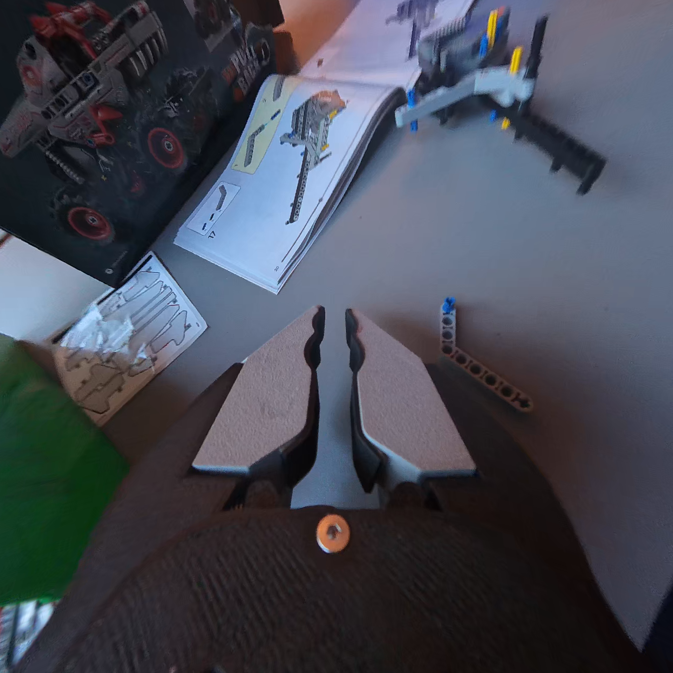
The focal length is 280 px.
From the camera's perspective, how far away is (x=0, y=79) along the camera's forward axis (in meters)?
0.155

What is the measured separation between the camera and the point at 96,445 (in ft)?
0.560

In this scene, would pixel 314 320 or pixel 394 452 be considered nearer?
pixel 394 452

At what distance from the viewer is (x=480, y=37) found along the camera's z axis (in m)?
0.184

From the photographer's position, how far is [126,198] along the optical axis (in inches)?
8.83

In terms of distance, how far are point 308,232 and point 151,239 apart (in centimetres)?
15.4

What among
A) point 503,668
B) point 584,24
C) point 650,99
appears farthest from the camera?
point 584,24

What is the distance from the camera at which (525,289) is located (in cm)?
15.3

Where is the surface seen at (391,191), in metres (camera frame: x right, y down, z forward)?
(0.040, -0.104, 0.203)

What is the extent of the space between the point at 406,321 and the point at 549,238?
9.2 cm

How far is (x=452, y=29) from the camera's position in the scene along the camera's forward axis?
7.55 inches

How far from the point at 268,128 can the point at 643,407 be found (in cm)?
31.1

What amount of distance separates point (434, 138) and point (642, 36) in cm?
14.8

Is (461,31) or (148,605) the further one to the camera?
(461,31)

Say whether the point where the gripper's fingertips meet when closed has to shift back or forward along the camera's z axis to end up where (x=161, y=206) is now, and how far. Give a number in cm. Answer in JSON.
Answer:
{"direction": "forward", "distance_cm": 9.5}

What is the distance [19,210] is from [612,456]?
35.0 cm

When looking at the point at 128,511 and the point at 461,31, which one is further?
the point at 461,31

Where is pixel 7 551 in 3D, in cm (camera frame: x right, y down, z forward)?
(-9.9, 6.5, 8.5)

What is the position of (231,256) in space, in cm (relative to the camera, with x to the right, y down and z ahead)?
(-8.2, -6.3, 22.1)

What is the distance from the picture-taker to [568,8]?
0.220m

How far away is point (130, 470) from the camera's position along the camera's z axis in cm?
17.0

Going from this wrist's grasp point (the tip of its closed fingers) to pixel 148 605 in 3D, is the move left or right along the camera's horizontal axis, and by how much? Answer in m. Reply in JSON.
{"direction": "left", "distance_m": 0.028}

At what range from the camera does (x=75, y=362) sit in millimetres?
225

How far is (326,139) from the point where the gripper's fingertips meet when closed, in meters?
0.151

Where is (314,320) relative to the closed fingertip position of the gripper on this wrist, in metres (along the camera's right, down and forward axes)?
(-0.009, 0.008, -0.034)

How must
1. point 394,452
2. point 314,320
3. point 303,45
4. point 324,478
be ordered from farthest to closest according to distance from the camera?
point 303,45 → point 324,478 → point 314,320 → point 394,452

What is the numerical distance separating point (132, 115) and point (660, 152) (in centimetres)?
34.0
